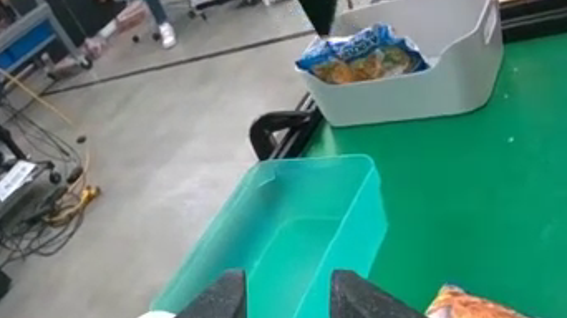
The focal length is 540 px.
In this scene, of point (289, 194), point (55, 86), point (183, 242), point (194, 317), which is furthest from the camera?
point (55, 86)

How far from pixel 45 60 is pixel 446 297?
5.386 metres

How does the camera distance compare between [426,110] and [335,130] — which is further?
[335,130]

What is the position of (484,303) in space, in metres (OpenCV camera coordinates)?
(0.119, 0.087, 0.323)

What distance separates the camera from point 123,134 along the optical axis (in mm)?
3404

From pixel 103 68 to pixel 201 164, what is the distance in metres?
2.713

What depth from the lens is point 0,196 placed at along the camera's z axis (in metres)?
3.041

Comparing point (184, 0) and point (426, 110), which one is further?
point (184, 0)

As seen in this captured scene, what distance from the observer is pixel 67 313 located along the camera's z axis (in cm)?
210.1

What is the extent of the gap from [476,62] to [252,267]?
278mm

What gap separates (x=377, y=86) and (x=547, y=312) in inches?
10.57

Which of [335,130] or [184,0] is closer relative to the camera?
[335,130]

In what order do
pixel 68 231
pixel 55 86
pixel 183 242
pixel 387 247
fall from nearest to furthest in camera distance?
pixel 387 247, pixel 183 242, pixel 68 231, pixel 55 86

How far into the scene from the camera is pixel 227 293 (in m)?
0.090

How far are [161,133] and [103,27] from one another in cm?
285.1

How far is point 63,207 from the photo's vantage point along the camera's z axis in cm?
285.8

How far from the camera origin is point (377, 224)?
1.424 ft

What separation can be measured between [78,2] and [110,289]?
3.976 m

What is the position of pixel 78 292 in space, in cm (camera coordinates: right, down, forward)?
(-87.4, 56.8, 219.0)

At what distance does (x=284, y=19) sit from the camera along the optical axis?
3826 mm

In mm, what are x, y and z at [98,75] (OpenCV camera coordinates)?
(-1688, -758, 4829)

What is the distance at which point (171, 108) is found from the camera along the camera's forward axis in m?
3.392

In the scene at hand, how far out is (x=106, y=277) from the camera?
220.0 centimetres
